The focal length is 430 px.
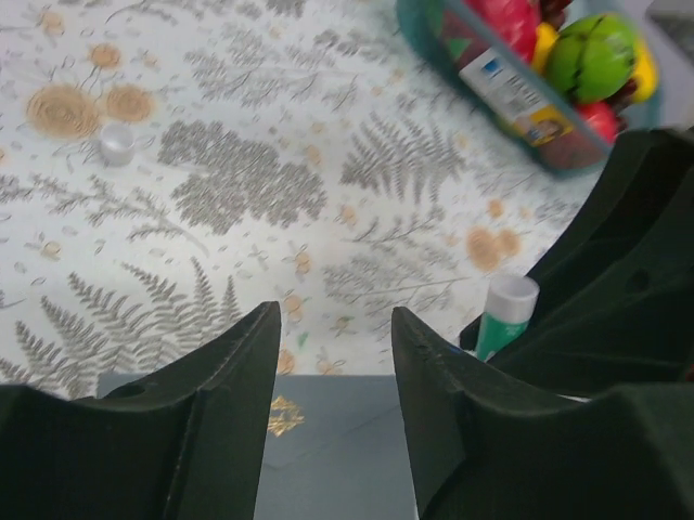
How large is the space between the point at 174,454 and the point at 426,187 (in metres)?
0.382

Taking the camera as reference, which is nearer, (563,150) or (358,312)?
(358,312)

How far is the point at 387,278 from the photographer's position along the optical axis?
0.361 metres

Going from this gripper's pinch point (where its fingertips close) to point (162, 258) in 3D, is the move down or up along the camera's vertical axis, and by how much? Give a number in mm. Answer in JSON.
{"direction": "up", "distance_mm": 22}

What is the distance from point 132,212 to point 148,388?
0.773 feet

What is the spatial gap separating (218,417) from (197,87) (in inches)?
12.20

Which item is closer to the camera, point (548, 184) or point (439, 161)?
point (439, 161)

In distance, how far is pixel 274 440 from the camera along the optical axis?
0.282 metres

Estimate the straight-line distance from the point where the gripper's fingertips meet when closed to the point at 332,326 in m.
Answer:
0.178

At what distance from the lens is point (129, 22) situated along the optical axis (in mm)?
315

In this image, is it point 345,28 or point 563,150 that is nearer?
point 345,28

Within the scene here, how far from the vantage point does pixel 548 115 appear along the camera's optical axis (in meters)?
0.429

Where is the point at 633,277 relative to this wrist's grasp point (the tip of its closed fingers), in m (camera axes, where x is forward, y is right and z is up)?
(0.005, 0.110, 0.013)

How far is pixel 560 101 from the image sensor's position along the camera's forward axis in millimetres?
405

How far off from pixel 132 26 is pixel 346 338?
0.936ft

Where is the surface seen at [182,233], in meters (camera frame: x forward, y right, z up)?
(0.291, -0.107, 0.021)

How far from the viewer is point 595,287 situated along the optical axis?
0.165 meters

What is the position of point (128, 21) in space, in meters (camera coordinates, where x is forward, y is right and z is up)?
(0.315, -0.157, 0.182)

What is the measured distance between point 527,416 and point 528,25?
1.556ft

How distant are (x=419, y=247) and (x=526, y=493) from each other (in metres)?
0.340

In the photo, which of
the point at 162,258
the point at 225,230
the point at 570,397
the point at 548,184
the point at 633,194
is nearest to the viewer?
the point at 633,194

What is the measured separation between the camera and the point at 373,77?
41.8 cm

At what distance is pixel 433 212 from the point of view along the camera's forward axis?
40.5 centimetres

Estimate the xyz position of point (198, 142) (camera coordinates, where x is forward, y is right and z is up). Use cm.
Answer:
(31.5, -10.4, 9.0)

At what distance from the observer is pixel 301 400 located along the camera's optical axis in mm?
298

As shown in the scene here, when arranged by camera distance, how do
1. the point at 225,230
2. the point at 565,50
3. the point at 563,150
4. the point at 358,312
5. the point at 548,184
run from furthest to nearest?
the point at 548,184 → the point at 563,150 → the point at 565,50 → the point at 358,312 → the point at 225,230

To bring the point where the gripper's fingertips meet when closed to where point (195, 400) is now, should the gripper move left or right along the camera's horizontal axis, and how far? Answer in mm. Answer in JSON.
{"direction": "left", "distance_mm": 22}
